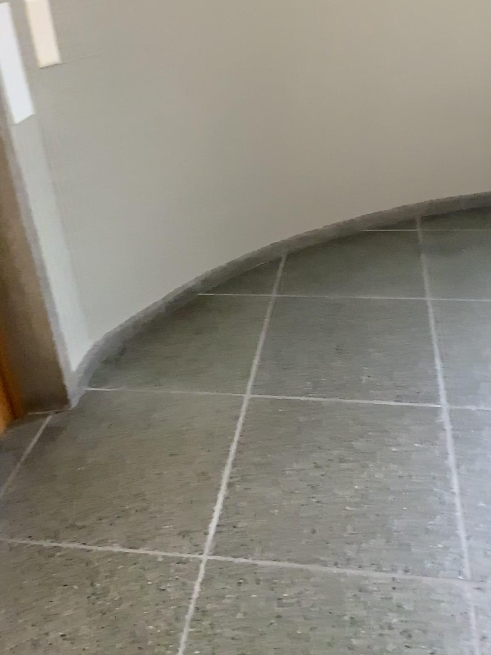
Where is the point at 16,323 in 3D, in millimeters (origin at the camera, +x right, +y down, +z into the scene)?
(-755, -15, 2207)

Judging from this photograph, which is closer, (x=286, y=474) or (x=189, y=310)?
(x=286, y=474)

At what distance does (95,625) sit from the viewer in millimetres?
1657

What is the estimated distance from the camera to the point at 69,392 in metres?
2.41

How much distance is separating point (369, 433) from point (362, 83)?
1.81 metres

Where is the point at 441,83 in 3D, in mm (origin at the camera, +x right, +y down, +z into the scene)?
(985, -1226, 3296)

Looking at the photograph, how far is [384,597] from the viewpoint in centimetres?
166

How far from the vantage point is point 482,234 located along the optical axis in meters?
3.39

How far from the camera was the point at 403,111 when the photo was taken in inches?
130

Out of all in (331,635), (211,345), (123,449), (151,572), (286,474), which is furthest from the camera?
(211,345)

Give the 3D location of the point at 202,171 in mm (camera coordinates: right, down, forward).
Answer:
(-189, -675, 2868)

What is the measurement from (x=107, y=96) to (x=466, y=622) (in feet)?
6.54

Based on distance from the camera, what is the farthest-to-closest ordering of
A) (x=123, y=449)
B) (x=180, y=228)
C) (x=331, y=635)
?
(x=180, y=228), (x=123, y=449), (x=331, y=635)

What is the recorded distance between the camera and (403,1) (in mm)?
3027

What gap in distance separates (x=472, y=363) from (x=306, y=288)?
0.85m

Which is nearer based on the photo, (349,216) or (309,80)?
(309,80)

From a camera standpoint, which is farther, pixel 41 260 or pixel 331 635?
pixel 41 260

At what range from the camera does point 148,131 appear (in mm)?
2586

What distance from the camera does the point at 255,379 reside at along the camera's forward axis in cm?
246

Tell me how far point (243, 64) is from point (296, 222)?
850 mm

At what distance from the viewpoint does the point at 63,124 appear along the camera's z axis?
88.8 inches

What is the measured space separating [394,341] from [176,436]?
939mm

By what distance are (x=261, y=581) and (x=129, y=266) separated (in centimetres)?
143
